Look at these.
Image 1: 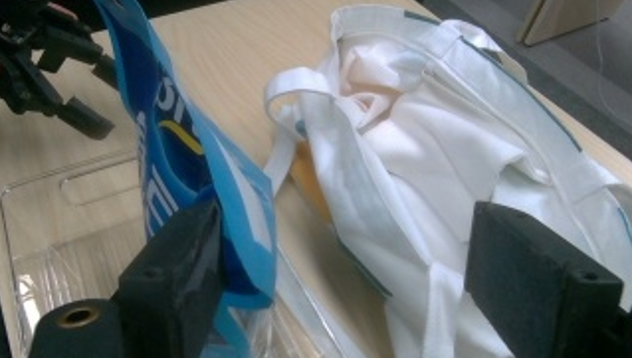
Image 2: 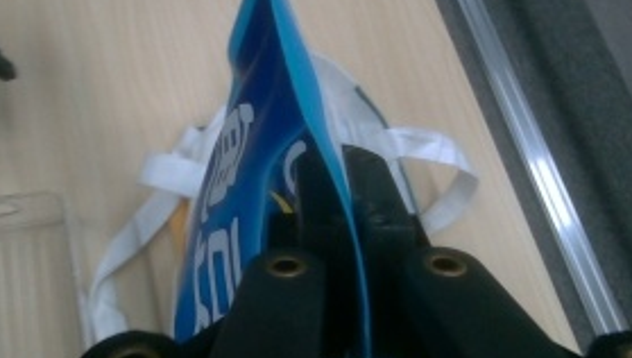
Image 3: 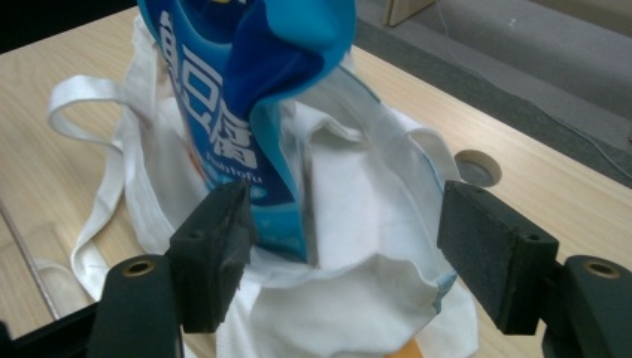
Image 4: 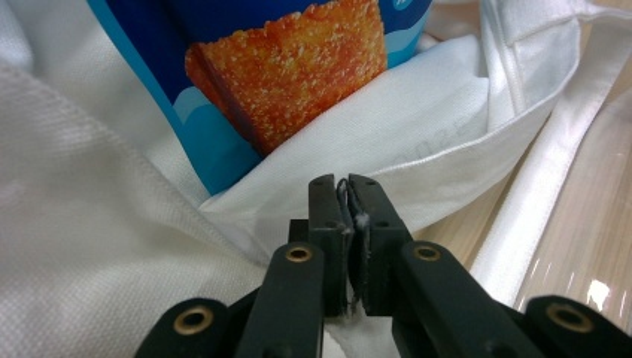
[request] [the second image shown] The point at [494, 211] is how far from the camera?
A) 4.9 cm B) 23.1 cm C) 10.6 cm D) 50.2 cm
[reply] D) 50.2 cm
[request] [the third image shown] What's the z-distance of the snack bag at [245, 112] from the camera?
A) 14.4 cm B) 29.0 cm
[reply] A) 14.4 cm
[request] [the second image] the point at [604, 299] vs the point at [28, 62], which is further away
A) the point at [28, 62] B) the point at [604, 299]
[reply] B) the point at [604, 299]
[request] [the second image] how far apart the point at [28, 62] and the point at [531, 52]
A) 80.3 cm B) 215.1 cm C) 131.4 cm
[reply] C) 131.4 cm
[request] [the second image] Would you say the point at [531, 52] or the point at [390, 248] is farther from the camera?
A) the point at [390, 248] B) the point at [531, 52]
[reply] B) the point at [531, 52]
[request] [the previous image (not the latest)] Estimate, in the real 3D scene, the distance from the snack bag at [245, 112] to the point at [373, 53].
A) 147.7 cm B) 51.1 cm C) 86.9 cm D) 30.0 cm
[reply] A) 147.7 cm
